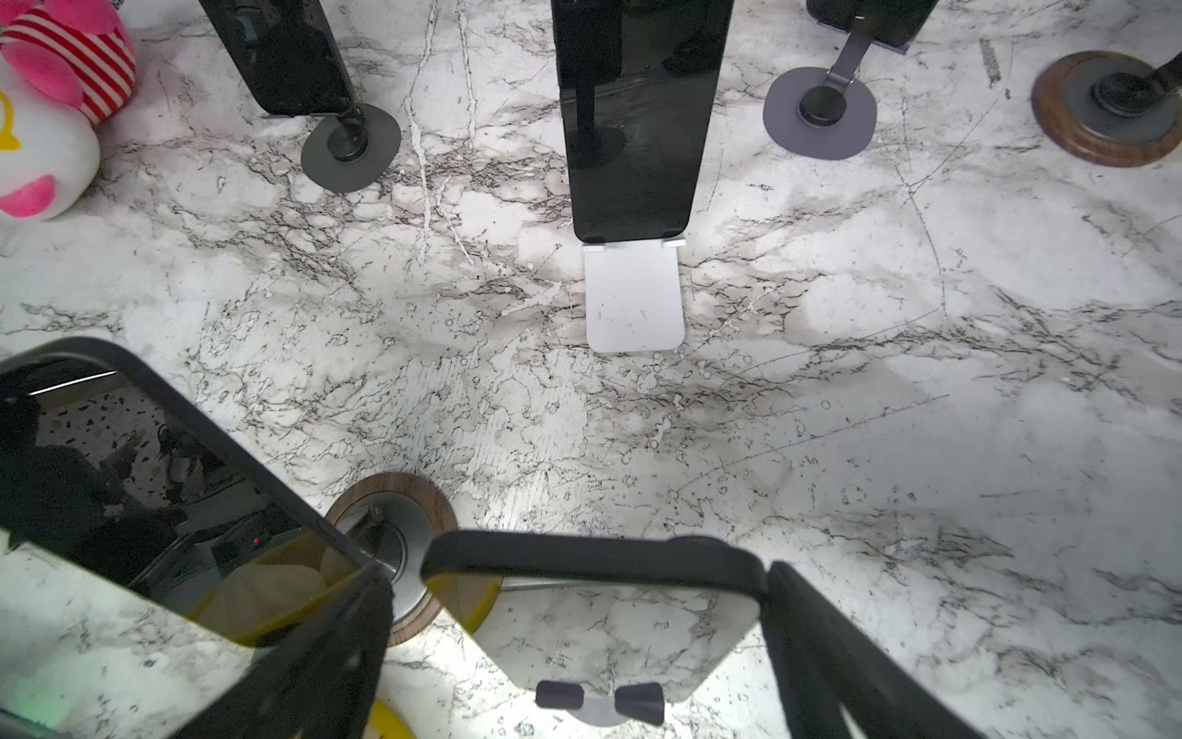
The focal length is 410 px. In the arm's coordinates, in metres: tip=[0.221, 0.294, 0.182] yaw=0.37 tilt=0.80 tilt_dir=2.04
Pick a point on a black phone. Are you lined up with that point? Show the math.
Black phone: pixel (277, 37)
Going straight down, the gripper lands at: (568, 590)
Offset right in the picture ≈ -0.191 m
Offset up in the picture ≈ 0.281 m
Picture right, in the arm's axes = (cos(yaw), sin(yaw)) = (cos(0.37), sin(0.37)) = (0.932, 0.362)
Picture up, in the arm's axes = (-sin(yaw), cos(yaw)) = (-0.362, 0.932)
Move = offset right × picture right + offset up × picture up = -0.191 × (0.932, 0.362) + 0.281 × (-0.362, 0.932) = (-0.280, 0.193) m
Goal = tip + move = (0.221, 0.294) + (-0.280, 0.193) = (-0.059, 0.487) m
Length of the move = √((-0.280)² + 0.193²) = 0.340 m
Lined up (within 0.02 m)? 0.340 ≥ 0.02, so no
